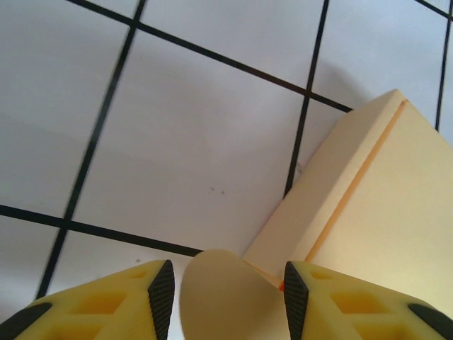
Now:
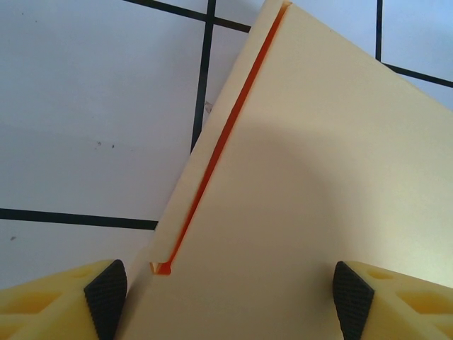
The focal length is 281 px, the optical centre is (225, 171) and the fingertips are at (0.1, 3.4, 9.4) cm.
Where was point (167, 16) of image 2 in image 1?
[274, 87]
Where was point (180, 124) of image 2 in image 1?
[276, 179]
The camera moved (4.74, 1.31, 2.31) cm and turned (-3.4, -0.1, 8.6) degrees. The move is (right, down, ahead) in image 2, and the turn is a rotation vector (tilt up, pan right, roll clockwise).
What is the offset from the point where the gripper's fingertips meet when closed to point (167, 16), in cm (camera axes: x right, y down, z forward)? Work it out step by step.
Match in image 1: (274, 87)
Lens distortion: small
Corrected for the turn = (274, 87) rotated by (3.4, 0.1, -8.6) degrees = (261, 62)
Shift in x = 261 − 167 = 94 px
Pixels from centre = 261 − 225 = 36 px
Depth = (focal length × move right − pixels from centre × move ahead) / shift = (281 × 4.74 − 36 × 2.31) / 94 = (1331.94 − 83.16) / 94 = 1248.78 / 94 = 13.3 cm
Right of the camera = (x − centre x) × depth / focal length = (167 − 225) × 13.3 / 281 = -2.7 cm
Down from the camera = (y − centre y) × depth / focal length = (16 − 171) × 13.3 / 281 = -7.3 cm
Offset = (right, down, depth) − fingertips = (-2.7, -7.3, 13.3) − (0.1, 3.4, 9.4) = (-2.8, -10.7, 3.9) cm
Is that point where the fingertips would close? no
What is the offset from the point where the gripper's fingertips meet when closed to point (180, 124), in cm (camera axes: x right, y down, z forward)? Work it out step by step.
Match in image 1: (276, 179)
Lens distortion: small
Corrected for the turn = (276, 179) rotated by (3.4, 0.1, -8.6) degrees = (276, 155)
Shift in x = 276 − 180 = 96 px
Pixels from centre = 276 − 225 = 51 px
Depth = (focal length × move right − pixels from centre × move ahead) / shift = (281 × 4.74 − 51 × 2.31) / 96 = (1331.94 − 117.81) / 96 = 1214.13 / 96 = 12.6 cm
Right of the camera = (x − centre x) × depth / focal length = (180 − 225) × 12.6 / 281 = -2.0 cm
Down from the camera = (y − centre y) × depth / focal length = (124 − 171) × 12.6 / 281 = -2.1 cm
Offset = (right, down, depth) − fingertips = (-2.0, -2.1, 12.6) − (0.1, 3.4, 9.4) = (-2.1, -5.5, 3.2) cm
Is that point where the fingertips would close? no
